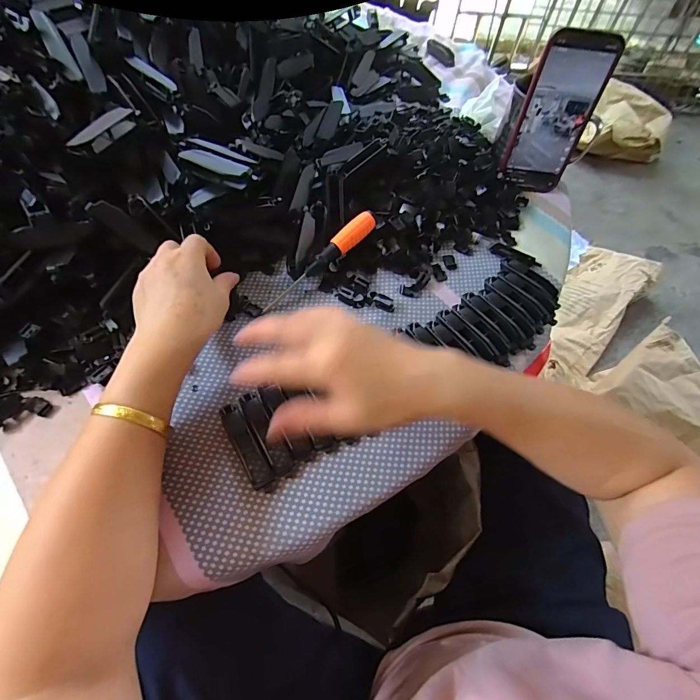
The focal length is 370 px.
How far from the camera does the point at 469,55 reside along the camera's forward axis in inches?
27.11

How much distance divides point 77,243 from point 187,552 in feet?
0.926

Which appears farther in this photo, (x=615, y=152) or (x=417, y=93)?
(x=615, y=152)

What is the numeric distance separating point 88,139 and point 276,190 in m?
0.174

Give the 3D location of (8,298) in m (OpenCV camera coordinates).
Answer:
(-0.284, -0.043, 0.312)

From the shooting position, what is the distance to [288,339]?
259 millimetres

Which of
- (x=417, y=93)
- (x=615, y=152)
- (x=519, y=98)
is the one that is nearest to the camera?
(x=519, y=98)

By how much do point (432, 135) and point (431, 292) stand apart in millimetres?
205

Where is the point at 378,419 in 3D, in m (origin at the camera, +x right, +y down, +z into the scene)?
(0.018, 0.045, 0.243)

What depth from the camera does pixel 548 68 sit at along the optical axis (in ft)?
1.319

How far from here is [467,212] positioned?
42.8cm

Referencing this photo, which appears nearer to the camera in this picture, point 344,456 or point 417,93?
point 344,456

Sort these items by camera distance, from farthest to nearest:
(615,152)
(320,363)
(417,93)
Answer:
(615,152), (417,93), (320,363)

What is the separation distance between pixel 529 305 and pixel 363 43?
471 millimetres

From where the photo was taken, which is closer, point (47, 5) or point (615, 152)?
point (47, 5)

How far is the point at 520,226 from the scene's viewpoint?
1.515ft

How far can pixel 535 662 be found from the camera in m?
0.293

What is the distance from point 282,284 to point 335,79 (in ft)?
1.168

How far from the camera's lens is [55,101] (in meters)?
0.343

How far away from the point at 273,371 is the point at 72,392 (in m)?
0.196

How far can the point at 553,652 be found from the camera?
0.973ft

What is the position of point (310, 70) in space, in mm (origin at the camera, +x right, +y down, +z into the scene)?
(-57, -398, 532)

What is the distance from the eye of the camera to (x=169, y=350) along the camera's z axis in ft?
0.862
